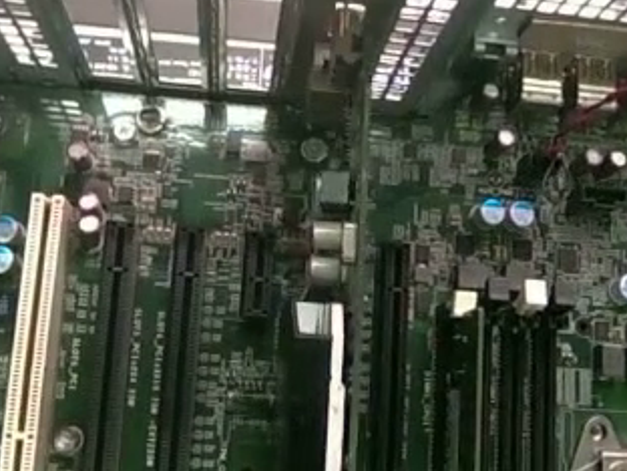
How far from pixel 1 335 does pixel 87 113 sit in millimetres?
71

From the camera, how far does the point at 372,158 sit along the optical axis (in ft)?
0.83

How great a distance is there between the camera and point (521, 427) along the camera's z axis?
0.24m

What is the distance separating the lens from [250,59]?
0.741 ft

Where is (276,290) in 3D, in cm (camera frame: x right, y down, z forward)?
(-1.1, 1.7, 24.0)

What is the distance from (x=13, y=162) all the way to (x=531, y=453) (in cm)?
17.9

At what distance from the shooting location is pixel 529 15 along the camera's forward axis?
8.99 inches

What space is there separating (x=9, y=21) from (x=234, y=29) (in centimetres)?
5.8

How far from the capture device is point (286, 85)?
0.778ft

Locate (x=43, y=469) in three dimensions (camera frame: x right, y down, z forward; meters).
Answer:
(-0.075, 0.065, 0.217)

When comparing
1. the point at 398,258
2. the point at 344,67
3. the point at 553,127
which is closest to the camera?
the point at 344,67

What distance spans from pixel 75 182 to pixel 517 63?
14.1 centimetres

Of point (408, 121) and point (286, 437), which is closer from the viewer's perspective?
point (286, 437)

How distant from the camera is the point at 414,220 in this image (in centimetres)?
25.0

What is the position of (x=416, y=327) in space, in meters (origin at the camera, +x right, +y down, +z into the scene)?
(0.032, 0.028, 0.242)

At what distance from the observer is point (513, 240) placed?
0.824 feet

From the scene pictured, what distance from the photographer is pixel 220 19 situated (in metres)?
0.20

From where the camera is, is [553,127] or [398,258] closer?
[398,258]

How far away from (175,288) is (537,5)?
132 millimetres

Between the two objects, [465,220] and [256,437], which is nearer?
[256,437]

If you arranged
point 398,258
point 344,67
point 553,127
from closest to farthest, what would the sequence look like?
point 344,67, point 398,258, point 553,127

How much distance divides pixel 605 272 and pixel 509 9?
0.09 meters

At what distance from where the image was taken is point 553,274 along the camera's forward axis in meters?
0.25
